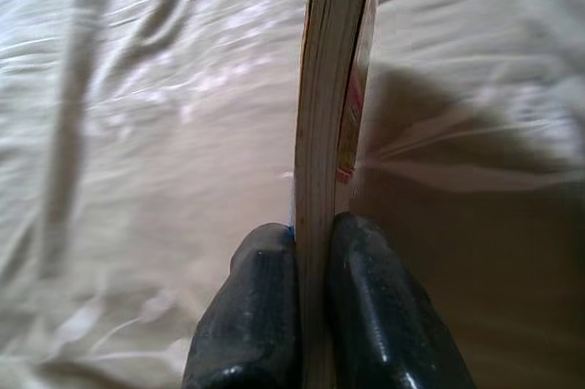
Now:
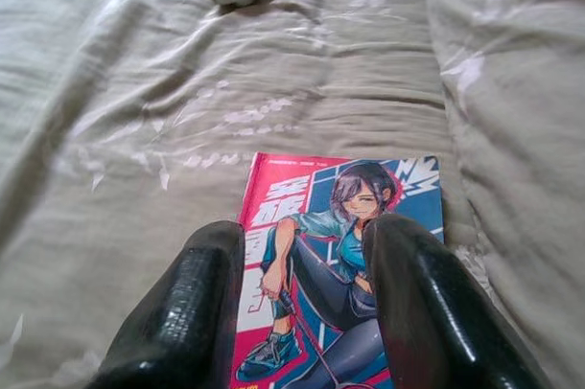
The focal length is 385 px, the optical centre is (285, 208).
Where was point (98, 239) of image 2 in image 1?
[141, 187]
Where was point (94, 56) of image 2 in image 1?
[84, 7]
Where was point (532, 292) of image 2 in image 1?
out of view
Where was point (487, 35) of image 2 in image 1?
out of view
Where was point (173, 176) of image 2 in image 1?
[192, 106]
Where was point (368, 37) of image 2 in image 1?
out of view
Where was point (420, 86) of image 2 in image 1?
out of view
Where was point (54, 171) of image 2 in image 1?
[85, 136]
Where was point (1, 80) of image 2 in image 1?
[16, 64]
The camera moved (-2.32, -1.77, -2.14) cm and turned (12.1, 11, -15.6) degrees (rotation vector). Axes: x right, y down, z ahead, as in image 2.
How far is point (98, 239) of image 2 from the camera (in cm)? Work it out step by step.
Same point in image 1: (141, 187)
Lens distortion: small
Corrected for the turn = (141, 187) rotated by (-12.1, -11, 15.6) degrees = (51, 217)
Shift in x = 51 − 98 = -47 px
Pixels from centre = 51 − 285 = -234 px
Depth = (focal length × move right − pixels from centre × move ahead) ÷ shift = (385 × (-2.32) − (-234) × (-2.14)) ÷ (-47) = (-893.2 − 500.76) ÷ (-47) = -1393.96 ÷ (-47) = 29.7 cm
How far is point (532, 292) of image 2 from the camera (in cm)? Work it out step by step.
Same point in image 1: out of view, so can't triangulate
Depth ≈ 21.0 cm
